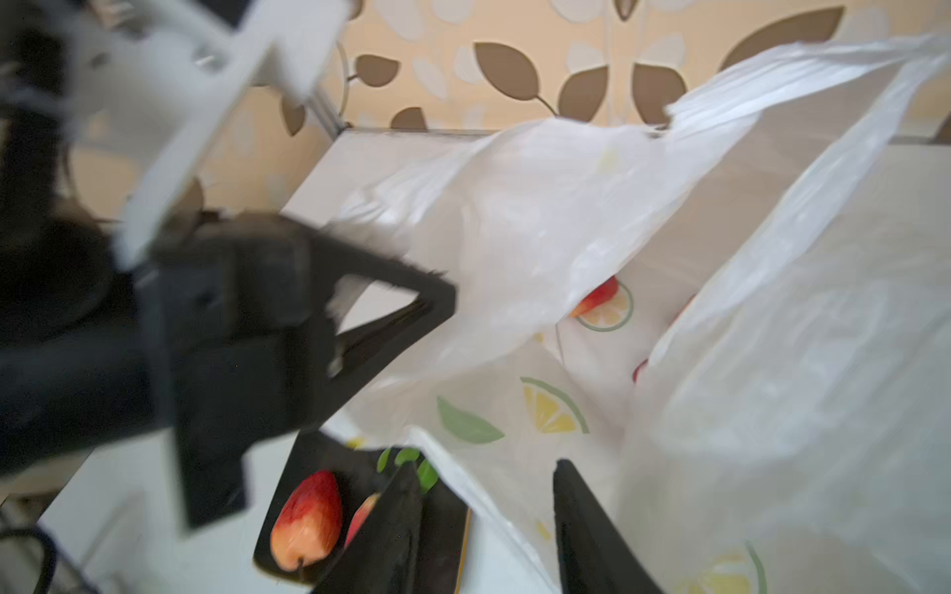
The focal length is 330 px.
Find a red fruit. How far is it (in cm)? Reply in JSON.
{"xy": [305, 533], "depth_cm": 27.6}
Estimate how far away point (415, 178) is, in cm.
13.6
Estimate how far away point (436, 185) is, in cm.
13.6
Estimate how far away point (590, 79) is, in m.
0.48
